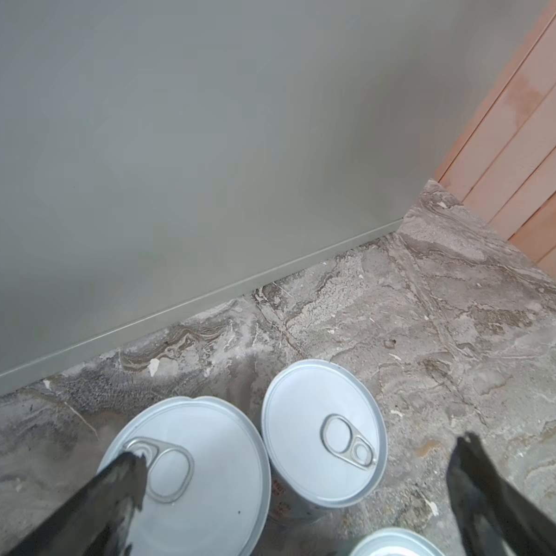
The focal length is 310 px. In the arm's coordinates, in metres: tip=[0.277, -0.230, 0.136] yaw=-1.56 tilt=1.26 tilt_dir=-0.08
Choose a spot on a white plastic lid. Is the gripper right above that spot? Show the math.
White plastic lid: at (321, 415)
Going straight down, the gripper lands at: (246, 516)
Offset right in the image ~ 0.040 m
Offset up in the image ~ 0.048 m
Image right, in the arm's axes = (cos(yaw), sin(yaw)) = (cos(-1.56), sin(-1.56)) = (0.011, -1.000)
Image up, in the arm's axes = (-sin(yaw), cos(yaw)) = (1.000, 0.011)
Move = offset right * image right + offset up * image up = 0.040 * (0.011, -1.000) + 0.048 * (1.000, 0.011) = (0.048, -0.039) m
Goal = tip + move = (0.277, -0.230) + (0.048, -0.039) = (0.325, -0.269) m
Length of the move = sqrt(0.048**2 + (-0.039)**2) = 0.062 m
Lined up (within 0.02 m)? 0.062 >= 0.02, so no
